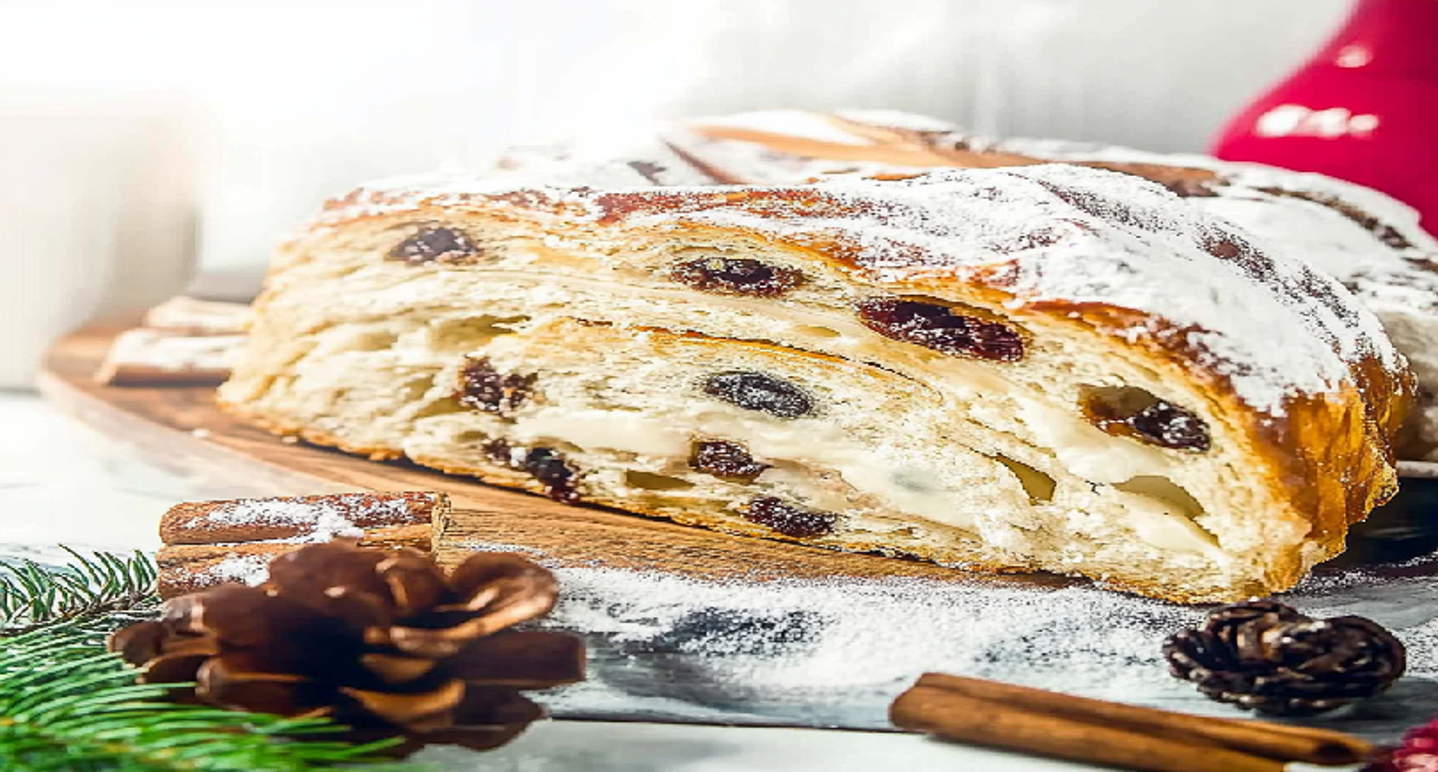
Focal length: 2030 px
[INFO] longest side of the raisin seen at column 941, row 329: 0.7 in
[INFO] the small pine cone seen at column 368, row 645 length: 1.8 in
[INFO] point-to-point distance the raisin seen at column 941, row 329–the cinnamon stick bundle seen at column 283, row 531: 3.0 in
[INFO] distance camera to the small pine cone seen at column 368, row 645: 7.5 in
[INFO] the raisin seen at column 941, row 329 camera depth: 9.1 in
